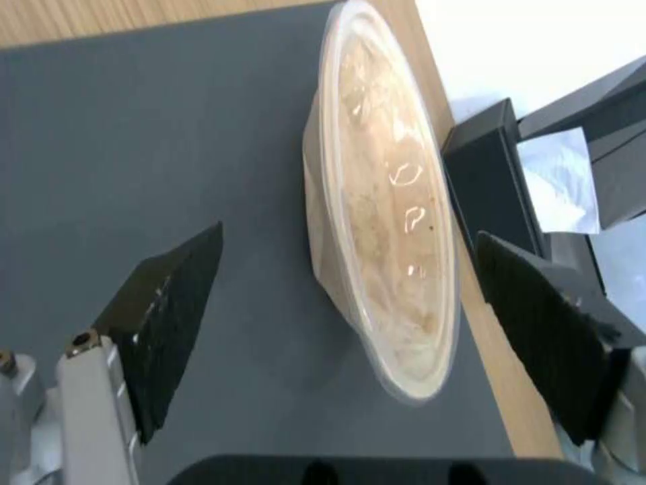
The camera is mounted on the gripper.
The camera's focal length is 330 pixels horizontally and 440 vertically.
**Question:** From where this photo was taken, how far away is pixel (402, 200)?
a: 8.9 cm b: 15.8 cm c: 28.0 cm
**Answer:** c

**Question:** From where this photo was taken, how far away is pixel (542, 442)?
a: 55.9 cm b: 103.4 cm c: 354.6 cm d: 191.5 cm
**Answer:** a

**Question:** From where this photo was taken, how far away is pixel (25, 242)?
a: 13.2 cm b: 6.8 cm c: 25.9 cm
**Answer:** a

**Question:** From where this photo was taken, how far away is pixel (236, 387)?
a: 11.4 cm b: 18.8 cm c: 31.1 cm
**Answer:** b

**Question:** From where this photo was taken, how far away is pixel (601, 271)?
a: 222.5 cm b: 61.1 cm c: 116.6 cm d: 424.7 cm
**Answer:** a

